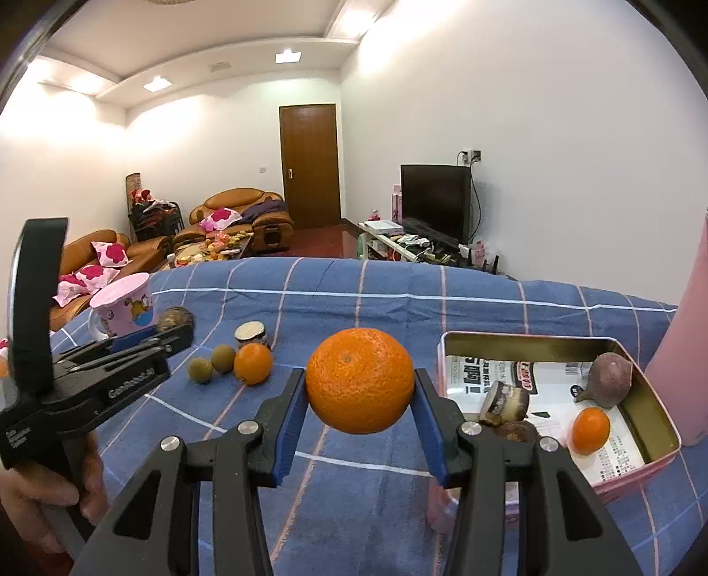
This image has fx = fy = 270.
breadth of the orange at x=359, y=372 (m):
0.04
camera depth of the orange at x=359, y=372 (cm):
10
